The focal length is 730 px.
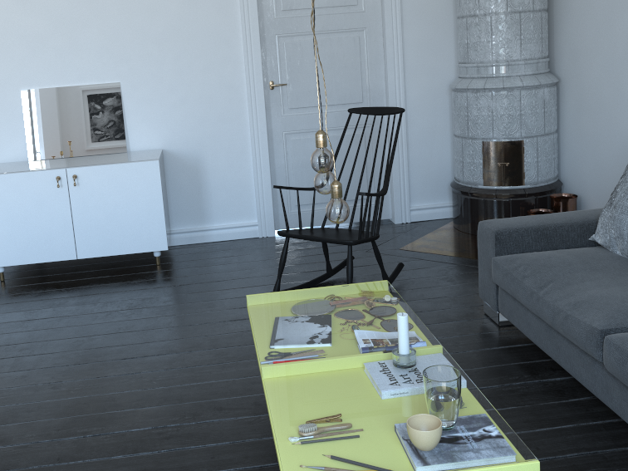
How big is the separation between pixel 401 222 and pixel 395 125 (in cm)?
75

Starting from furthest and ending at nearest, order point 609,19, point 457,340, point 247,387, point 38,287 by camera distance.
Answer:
point 38,287
point 609,19
point 457,340
point 247,387

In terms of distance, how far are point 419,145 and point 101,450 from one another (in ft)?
11.7

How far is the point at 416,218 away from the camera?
5.67 metres

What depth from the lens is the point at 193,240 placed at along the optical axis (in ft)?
17.8

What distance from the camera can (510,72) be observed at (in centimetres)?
487

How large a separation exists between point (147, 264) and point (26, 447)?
231cm

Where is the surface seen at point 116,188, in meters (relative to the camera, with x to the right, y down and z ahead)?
(-1.29, -0.31, 4.72)

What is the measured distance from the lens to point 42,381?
3.31 metres

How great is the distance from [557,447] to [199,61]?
142 inches

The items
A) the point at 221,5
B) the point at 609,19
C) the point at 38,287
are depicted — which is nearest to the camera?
the point at 609,19

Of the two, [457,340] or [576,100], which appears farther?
[576,100]

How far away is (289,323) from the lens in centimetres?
988

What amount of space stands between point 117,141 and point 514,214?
282 cm

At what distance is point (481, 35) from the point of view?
488 centimetres

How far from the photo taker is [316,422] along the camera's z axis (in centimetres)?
1007

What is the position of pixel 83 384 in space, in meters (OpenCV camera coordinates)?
(-1.02, 0.66, 3.26)

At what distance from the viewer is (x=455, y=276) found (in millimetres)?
4394

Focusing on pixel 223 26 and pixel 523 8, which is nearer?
pixel 523 8

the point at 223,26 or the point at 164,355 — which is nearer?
the point at 164,355

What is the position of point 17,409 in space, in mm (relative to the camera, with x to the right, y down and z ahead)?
(-1239, 725, 3068)

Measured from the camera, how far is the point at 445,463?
35.2ft

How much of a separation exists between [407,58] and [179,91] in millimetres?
1698
